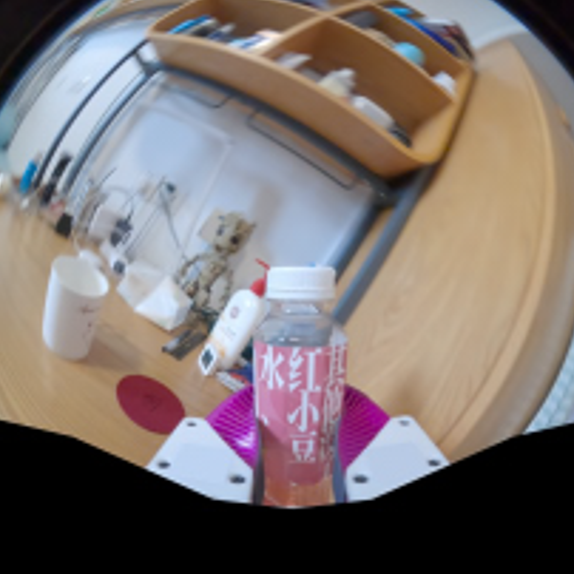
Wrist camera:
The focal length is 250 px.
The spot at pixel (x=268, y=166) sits 59.1 centimetres from the camera.
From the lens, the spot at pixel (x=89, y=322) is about 19.1 centimetres away.
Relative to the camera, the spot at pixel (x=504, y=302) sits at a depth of 17.3 centimetres.
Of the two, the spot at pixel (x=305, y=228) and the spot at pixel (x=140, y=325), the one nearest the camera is the spot at pixel (x=140, y=325).
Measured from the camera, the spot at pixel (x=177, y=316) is 41.0 centimetres away.
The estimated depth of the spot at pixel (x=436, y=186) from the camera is 40.4 centimetres.
